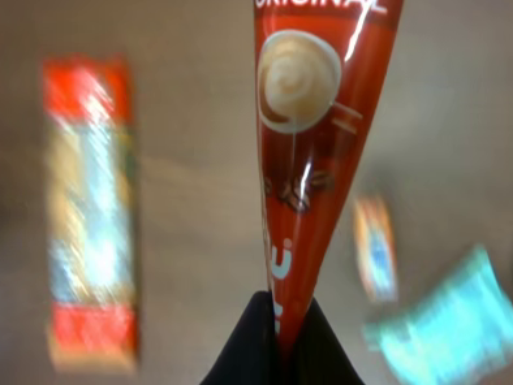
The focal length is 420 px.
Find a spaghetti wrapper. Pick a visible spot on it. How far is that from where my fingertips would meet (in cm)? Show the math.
Where the fingertips would meet: pixel (288, 314), depth: about 9.5 cm
Spaghetti wrapper: pixel (86, 83), depth: about 40.8 cm
Forward = object depth - fingertip depth = 40.8 - 9.5 = 31.3 cm
Right of the fingertips: about -19.7 cm
Down from the fingertips: about -10.9 cm
Straight-line distance = sqrt(forward^2 + right^2 + down^2) = sqrt(31.3^2 + (-19.7)^2 + (-10.9)^2) = 38.6 cm
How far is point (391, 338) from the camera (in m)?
0.384
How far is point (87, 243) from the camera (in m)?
0.408
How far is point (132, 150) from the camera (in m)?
0.431
